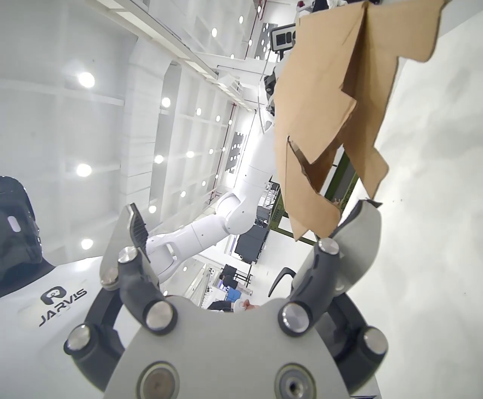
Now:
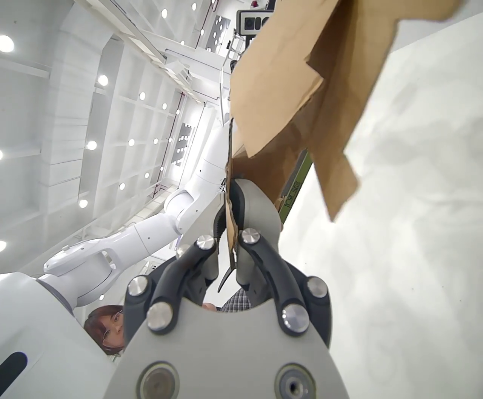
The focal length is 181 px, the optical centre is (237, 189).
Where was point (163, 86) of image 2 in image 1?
[216, 100]
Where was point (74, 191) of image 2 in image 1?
[146, 199]
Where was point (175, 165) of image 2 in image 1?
[229, 173]
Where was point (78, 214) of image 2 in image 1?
[149, 218]
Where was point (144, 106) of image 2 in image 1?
[200, 121]
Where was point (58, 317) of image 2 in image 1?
hidden
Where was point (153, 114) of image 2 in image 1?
[208, 127]
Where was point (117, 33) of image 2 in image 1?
[175, 59]
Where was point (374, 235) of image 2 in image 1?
[428, 236]
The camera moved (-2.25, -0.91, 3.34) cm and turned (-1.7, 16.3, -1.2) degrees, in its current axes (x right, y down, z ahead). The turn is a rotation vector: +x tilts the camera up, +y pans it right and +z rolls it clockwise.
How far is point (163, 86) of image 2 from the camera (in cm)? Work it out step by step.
Match in image 1: (216, 100)
Lens distortion: small
With the camera's turn undone = (216, 100) rotated by (1.7, -16.3, 1.2) degrees = (162, 85)
Shift in x = 162 - 163 = -1 px, too small to triangulate
Depth by eye ≈ 523.8 cm
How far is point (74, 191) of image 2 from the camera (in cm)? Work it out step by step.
Match in image 1: (146, 199)
Lens distortion: too large to triangulate
Depth by eye ≈ 371.8 cm
